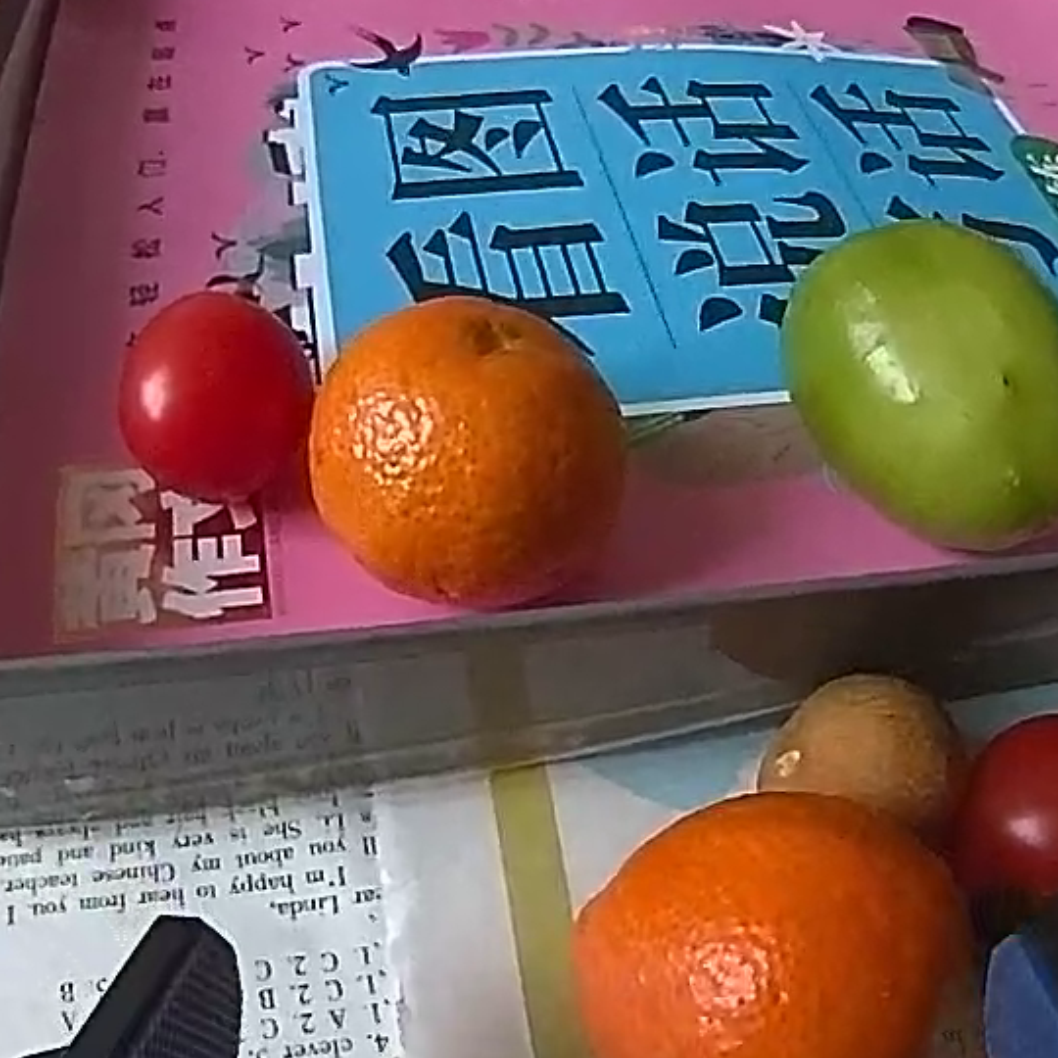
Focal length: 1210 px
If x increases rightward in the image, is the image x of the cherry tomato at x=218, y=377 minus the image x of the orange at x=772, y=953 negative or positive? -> negative
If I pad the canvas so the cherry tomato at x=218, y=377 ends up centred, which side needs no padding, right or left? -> right
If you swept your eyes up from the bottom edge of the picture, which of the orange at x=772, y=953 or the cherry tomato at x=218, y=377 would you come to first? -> the orange
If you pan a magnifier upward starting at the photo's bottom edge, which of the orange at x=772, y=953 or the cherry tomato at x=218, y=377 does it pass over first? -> the orange
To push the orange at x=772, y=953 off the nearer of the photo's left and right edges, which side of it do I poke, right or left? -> left
